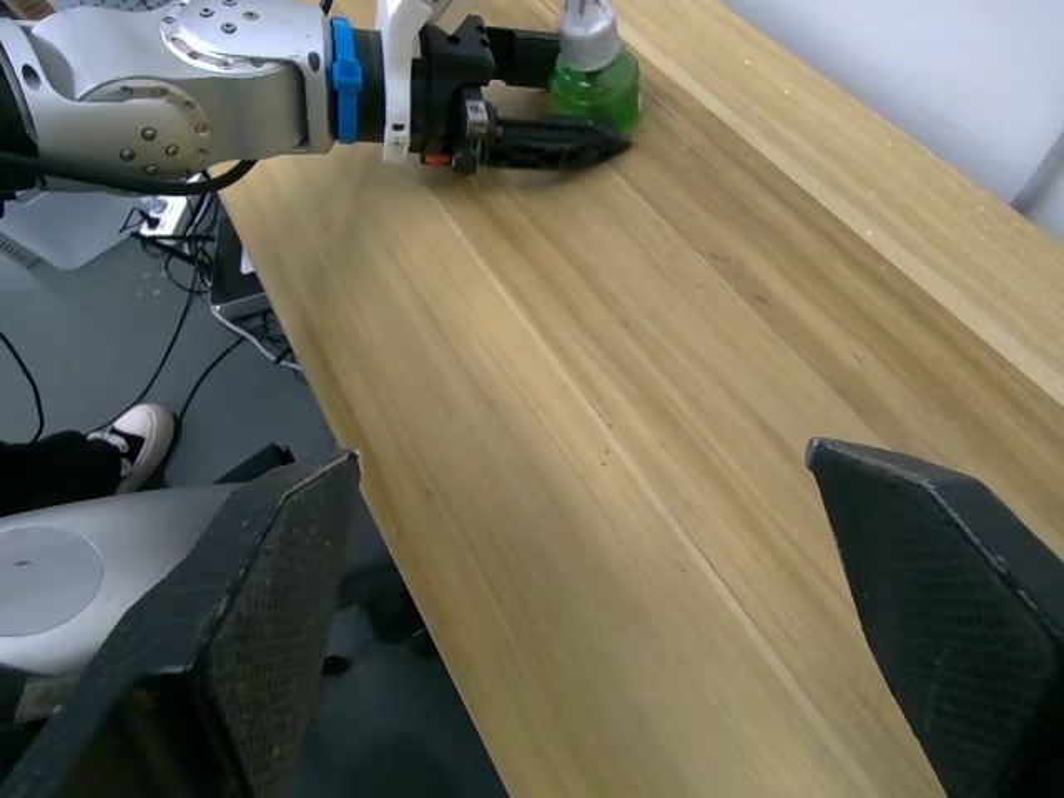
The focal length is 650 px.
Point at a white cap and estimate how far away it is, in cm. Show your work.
Pixel: (589, 34)
Endpoints: (561, 35), (619, 35)
Size in pixels = 619 - 561 = 58 px
Real size ≈ 2.8 cm
Depth = focal length × real size / size in pixels = 650 × 2.8 / 58 = 31.4 cm
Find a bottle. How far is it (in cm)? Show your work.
Pixel: (596, 73)
Endpoints: (556, 66), (639, 66)
Size in pixels = 639 - 556 = 83 px
Real size ≈ 4.2 cm
Depth = focal length × real size / size in pixels = 650 × 4.2 / 83 = 32.9 cm
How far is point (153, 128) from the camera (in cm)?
25.5
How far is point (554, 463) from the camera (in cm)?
27.5
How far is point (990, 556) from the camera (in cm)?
6.5
